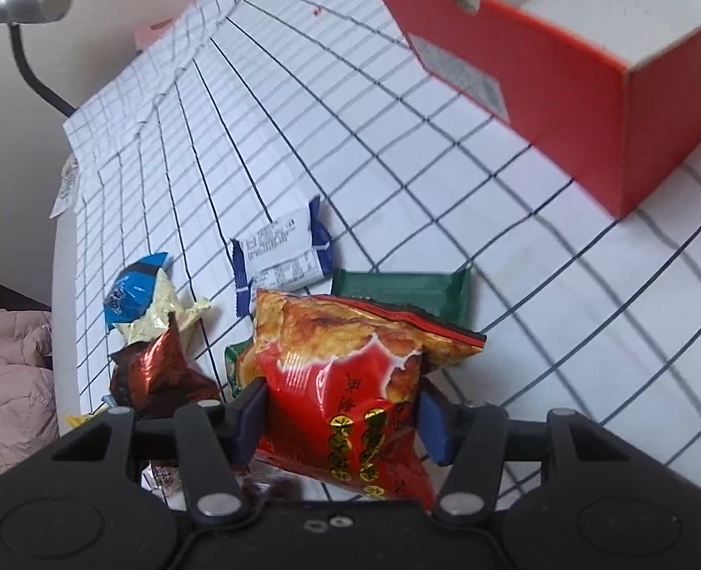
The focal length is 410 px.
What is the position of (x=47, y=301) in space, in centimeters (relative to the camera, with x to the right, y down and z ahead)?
(-99.8, 5.3, 108.9)

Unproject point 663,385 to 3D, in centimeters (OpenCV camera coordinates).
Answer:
(15.0, 4.7, 15.1)

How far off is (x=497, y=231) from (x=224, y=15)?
0.69 meters

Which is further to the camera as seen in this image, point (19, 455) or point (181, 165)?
point (19, 455)

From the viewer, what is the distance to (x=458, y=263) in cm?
23.1

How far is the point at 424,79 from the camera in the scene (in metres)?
0.30

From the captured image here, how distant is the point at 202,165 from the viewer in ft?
1.38

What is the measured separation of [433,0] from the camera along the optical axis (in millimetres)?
190

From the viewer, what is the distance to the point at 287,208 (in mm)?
321

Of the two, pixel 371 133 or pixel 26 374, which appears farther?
pixel 26 374

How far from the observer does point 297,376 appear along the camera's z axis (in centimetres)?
12.6

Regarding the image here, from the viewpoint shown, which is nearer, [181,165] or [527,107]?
[527,107]

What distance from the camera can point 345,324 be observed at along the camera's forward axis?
0.13 meters

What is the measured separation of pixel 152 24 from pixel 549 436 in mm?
1108

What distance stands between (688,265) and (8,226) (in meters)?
1.37

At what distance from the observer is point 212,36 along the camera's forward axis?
610 mm

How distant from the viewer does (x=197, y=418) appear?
0.282 ft

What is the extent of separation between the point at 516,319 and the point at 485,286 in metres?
0.03

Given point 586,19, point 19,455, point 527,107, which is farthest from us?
point 19,455

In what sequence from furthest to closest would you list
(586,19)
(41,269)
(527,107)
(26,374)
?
1. (41,269)
2. (26,374)
3. (586,19)
4. (527,107)

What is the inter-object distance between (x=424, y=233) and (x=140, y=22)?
97.1cm

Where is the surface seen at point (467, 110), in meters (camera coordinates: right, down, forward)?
(0.084, -0.125, 0.269)

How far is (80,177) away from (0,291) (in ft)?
2.36
